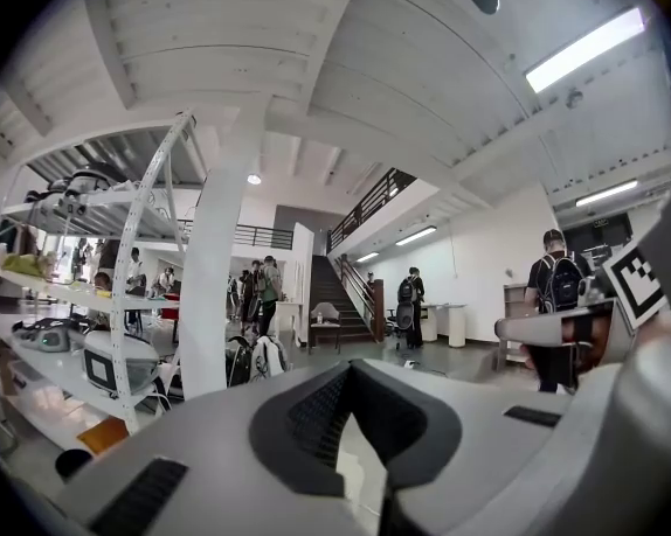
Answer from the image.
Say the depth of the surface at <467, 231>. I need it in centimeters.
273.1 centimeters
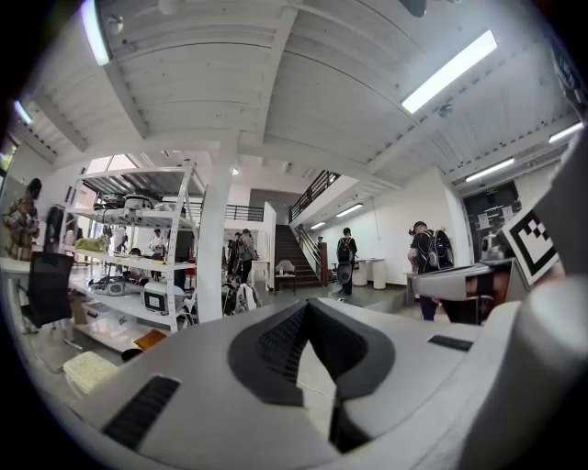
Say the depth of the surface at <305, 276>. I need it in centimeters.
383.1 centimeters
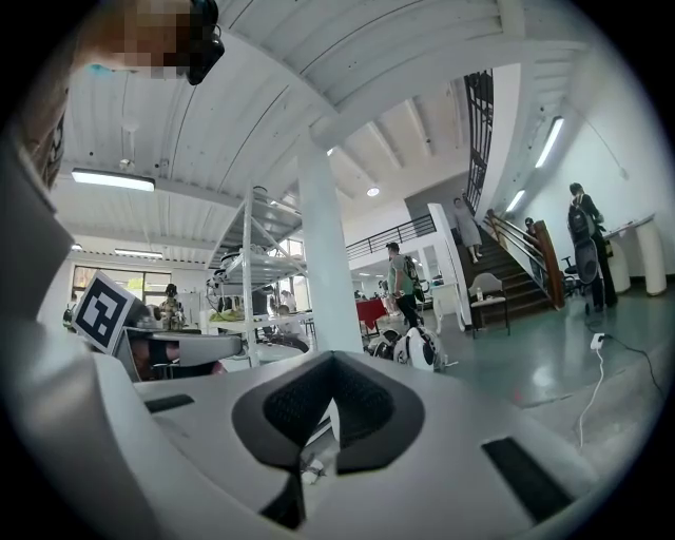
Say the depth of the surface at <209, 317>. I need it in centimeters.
152.3 centimeters
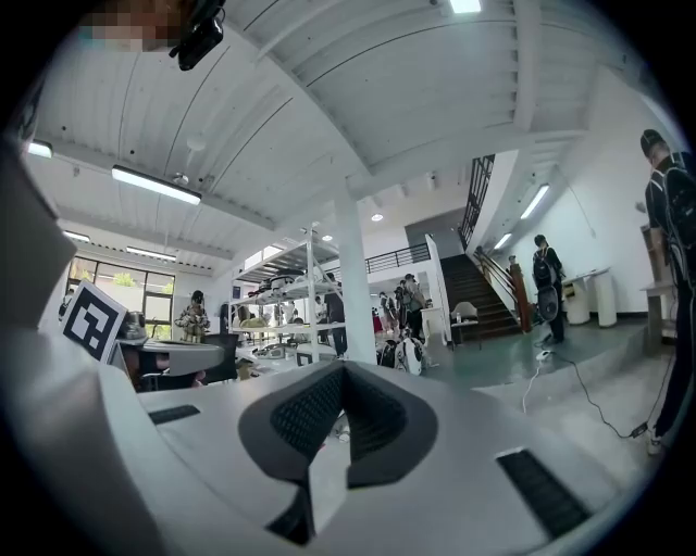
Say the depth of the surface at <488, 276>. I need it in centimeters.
354.8 centimeters
